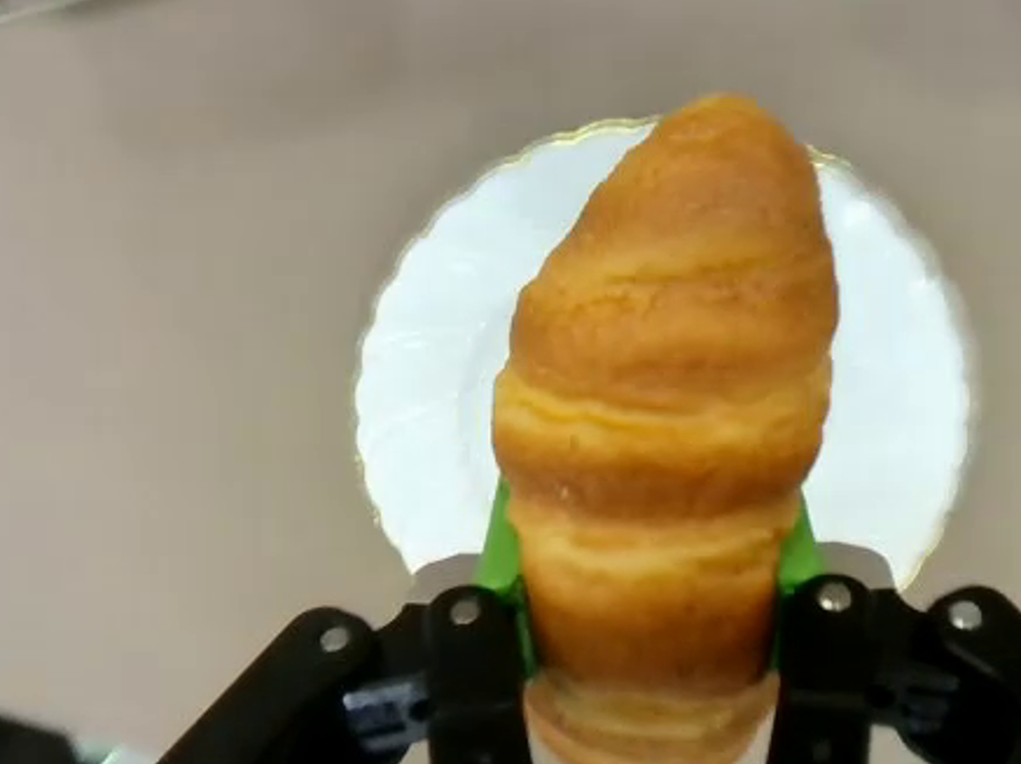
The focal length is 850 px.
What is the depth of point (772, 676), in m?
0.117
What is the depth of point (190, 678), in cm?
35.8
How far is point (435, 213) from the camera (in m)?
0.290
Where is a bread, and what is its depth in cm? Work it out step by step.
Location: (662, 391)
Edges: (496, 408), (808, 468)
Size in the image = sqrt((808 - 496)**2 + (468 - 408)**2) = 318 px
True size ~ 4.4 cm
Distance = focal length * true size / size in the image = 850 * 4.4 / 318 = 11.8 cm
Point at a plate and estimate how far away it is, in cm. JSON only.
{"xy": [884, 480], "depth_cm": 29.3}
